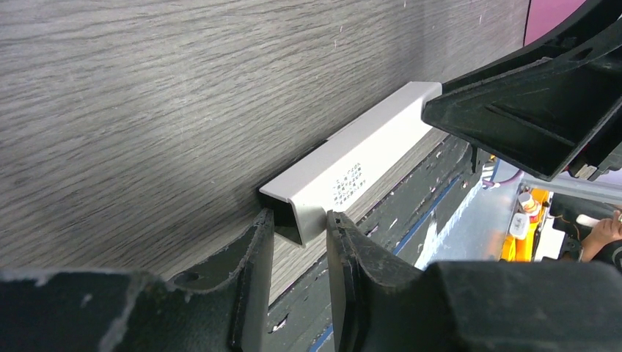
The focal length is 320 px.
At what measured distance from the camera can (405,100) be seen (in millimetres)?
198

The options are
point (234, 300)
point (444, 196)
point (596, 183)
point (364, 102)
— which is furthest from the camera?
point (596, 183)

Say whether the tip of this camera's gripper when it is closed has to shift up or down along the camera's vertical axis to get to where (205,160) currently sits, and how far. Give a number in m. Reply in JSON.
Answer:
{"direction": "up", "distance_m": 0.025}

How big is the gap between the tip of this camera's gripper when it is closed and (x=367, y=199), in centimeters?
9.0

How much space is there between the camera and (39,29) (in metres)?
0.082

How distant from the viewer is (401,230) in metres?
0.282

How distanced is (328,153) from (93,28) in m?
0.103

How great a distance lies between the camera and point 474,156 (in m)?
0.381

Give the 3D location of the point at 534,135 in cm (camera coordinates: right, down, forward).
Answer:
(12.8, -2.4, 18.0)

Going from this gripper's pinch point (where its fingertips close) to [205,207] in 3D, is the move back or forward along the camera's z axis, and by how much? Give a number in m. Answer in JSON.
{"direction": "back", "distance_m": 0.019}

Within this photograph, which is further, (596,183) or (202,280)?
(596,183)

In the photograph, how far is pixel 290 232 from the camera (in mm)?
145

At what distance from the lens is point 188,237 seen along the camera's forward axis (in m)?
0.127

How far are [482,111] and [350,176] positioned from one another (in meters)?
0.095

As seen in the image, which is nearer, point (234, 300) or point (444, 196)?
point (234, 300)

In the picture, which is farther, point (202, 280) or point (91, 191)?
point (91, 191)

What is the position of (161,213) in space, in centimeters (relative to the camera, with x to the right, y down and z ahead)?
(-5.5, 1.3, 11.7)

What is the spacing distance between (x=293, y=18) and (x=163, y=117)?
0.074 meters

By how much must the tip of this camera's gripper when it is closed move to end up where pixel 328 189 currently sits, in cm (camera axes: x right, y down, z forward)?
(1.1, -1.2, -0.3)

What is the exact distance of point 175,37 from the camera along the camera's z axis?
0.107m

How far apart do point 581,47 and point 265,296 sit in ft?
0.620

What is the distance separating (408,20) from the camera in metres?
0.215

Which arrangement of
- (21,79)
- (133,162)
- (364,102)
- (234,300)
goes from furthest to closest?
(364,102) > (133,162) > (21,79) > (234,300)

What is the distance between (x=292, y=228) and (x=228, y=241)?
29mm

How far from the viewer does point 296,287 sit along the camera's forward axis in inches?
7.39

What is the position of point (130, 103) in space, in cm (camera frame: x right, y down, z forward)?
(-5.8, -2.4, 10.1)

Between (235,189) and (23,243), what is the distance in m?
0.072
